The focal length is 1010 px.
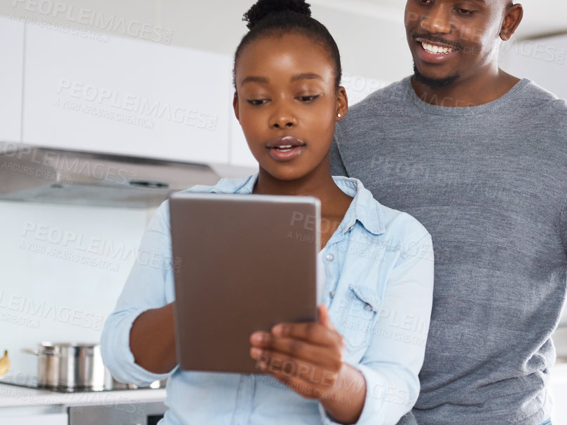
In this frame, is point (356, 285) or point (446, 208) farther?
point (446, 208)

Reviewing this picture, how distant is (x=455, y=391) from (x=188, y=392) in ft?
1.61

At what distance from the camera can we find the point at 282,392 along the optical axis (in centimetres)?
127

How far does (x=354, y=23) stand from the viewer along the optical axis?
14.3ft

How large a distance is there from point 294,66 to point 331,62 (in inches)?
2.8

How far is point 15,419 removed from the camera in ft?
9.41

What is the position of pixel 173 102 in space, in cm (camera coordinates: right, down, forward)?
(-37, -37, 347)

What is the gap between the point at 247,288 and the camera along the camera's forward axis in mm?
1073

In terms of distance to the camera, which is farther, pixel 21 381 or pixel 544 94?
pixel 21 381

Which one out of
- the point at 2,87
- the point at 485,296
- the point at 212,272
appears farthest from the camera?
the point at 2,87

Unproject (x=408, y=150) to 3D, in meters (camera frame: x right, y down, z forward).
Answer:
(0.21, -0.10, 1.71)

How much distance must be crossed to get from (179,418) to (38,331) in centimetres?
249

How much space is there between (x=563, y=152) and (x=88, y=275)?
2.52 metres

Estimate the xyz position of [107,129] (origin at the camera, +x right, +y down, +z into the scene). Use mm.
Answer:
(-564, -266, 3332)

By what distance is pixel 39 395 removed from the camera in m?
2.95

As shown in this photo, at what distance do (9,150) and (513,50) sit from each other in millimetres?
2485

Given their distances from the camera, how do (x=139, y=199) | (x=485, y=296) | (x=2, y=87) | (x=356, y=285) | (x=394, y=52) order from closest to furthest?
1. (x=356, y=285)
2. (x=485, y=296)
3. (x=2, y=87)
4. (x=139, y=199)
5. (x=394, y=52)

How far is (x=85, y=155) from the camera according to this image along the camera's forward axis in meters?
3.33

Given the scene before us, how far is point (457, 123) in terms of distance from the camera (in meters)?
1.68

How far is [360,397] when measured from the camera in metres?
1.17

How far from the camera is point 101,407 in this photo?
3.02 metres

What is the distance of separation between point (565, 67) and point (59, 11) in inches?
88.9

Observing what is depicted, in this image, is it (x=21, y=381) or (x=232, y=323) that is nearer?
(x=232, y=323)
